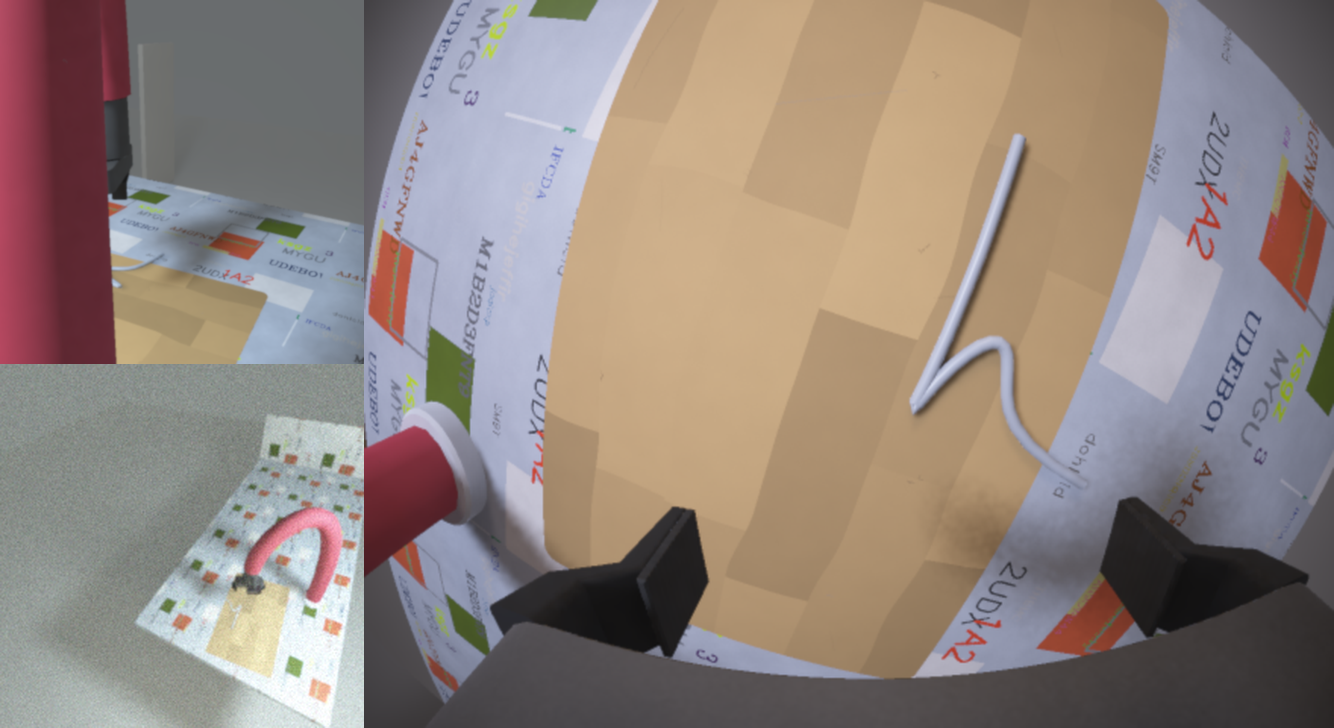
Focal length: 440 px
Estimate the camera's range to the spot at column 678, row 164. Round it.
approx. 18cm

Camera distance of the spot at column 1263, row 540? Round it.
approx. 21cm

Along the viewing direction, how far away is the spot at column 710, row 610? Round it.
approx. 23cm

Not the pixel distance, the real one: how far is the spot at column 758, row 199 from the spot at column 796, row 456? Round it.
approx. 12cm

